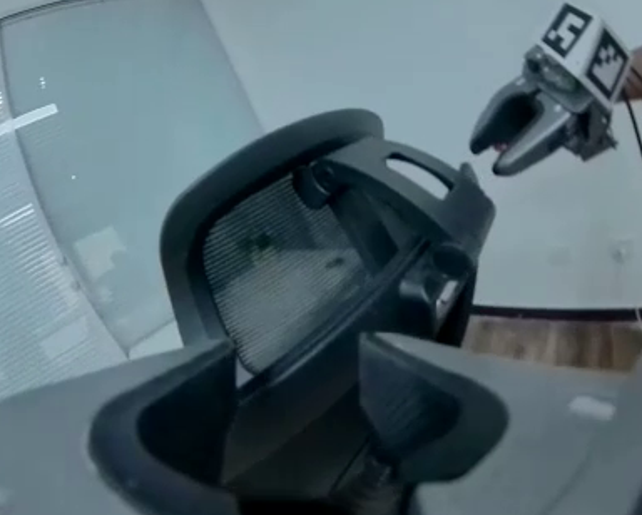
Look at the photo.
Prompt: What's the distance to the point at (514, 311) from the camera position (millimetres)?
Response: 1032 mm

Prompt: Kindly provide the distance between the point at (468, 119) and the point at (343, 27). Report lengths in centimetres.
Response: 72.5 cm

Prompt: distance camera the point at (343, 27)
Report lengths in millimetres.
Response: 907 mm

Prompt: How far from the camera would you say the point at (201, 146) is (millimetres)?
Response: 1051 mm

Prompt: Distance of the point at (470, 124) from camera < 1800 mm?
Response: yes

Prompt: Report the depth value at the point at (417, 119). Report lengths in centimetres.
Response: 99.8 cm

